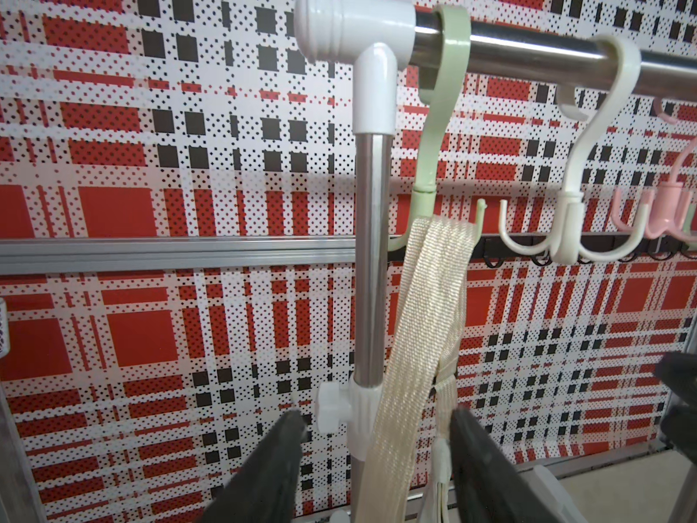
**Question:** What distance is there between point column 306, row 496 and point column 333, row 105?
Options: 424 mm | 605 mm | 1232 mm | 864 mm
**Answer:** 605 mm

**Question:** What distance is there between point column 264, row 354 and point column 261, row 134?
Options: 279 mm | 143 mm | 73 mm
**Answer:** 279 mm

**Question:** What distance is there between point column 451, row 269 and point column 550, row 161?
Options: 230 mm | 413 mm
**Answer:** 413 mm

